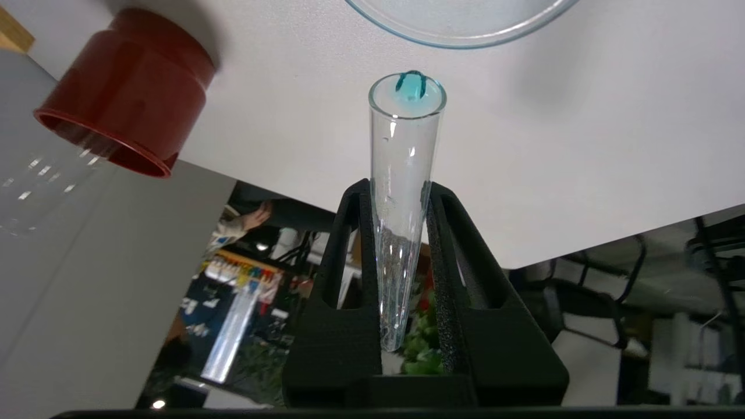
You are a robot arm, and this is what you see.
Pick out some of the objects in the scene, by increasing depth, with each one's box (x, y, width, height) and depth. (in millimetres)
1. dark red container: [34, 9, 181, 168]; 231 mm
2. black chair: [519, 235, 128, 114]; 1850 mm

